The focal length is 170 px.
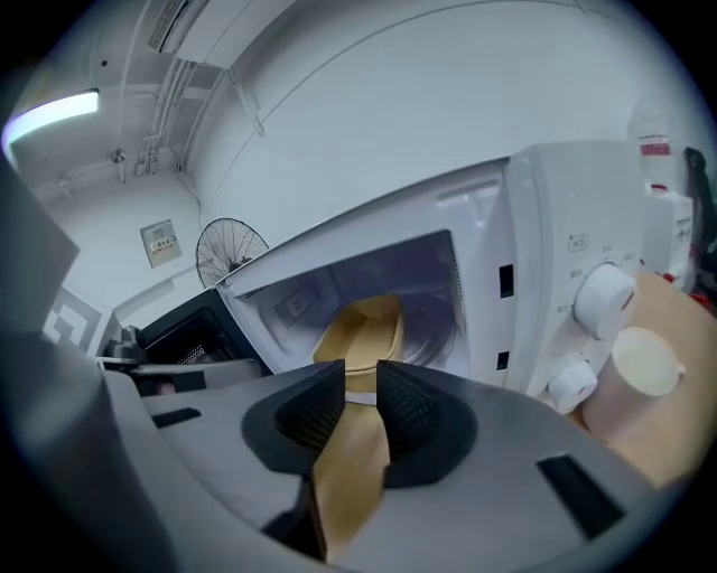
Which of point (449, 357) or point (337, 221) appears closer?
point (337, 221)

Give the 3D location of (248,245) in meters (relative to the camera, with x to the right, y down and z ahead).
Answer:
(-0.699, -0.230, 0.926)

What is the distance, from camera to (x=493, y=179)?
72 millimetres

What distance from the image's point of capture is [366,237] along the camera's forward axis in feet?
0.37

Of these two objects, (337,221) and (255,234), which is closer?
(337,221)

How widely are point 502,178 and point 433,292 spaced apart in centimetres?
32.6

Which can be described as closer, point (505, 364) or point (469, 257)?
point (469, 257)

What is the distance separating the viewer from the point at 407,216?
99mm

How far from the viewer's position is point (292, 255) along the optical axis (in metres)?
0.14

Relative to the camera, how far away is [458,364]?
18.6 cm

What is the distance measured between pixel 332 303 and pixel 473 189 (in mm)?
416

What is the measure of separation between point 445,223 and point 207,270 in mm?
1542

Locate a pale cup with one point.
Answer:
[632,375]

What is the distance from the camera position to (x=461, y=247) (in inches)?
3.80

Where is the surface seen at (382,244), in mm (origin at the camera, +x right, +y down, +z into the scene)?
(15, -26, 112)

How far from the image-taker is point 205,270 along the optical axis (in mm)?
1034

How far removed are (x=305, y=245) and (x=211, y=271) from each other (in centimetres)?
141.9

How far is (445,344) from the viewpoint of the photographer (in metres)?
0.23
